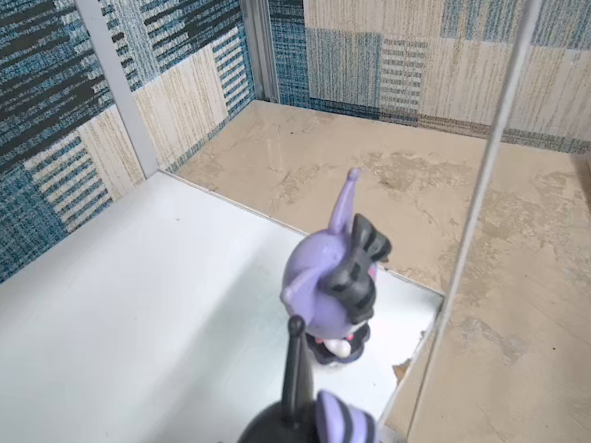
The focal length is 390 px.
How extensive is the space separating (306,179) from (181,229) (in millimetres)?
319

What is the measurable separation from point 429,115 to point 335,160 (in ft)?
0.65

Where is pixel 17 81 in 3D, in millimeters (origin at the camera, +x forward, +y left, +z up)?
(403, 274, 127)

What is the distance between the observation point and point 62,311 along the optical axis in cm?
18.9

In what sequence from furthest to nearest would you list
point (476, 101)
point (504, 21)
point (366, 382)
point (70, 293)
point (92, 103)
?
point (476, 101) → point (504, 21) → point (92, 103) → point (70, 293) → point (366, 382)

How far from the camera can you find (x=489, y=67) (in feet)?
1.85

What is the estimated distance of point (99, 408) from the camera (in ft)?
0.50

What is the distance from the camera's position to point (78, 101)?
462 millimetres

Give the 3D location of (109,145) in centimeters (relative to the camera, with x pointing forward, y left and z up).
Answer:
(50.6, 23.4, 8.6)

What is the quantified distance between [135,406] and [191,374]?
23 mm

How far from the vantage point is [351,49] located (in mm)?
645

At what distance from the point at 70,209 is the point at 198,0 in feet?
1.07

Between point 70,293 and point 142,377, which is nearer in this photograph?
point 142,377

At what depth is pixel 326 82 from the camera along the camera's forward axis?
70.1cm

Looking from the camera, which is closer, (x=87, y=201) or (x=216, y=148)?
(x=87, y=201)

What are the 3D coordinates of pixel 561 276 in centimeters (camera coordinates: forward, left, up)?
(37.7, -26.0, -5.2)

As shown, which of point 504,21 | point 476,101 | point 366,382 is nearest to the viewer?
point 366,382

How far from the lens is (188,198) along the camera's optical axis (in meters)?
0.24

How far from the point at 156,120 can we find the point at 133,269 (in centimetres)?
40.2

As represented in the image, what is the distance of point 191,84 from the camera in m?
0.60

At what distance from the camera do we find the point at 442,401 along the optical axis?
0.30 m

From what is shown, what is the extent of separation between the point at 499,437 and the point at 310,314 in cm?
24.5

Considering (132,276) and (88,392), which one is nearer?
(88,392)
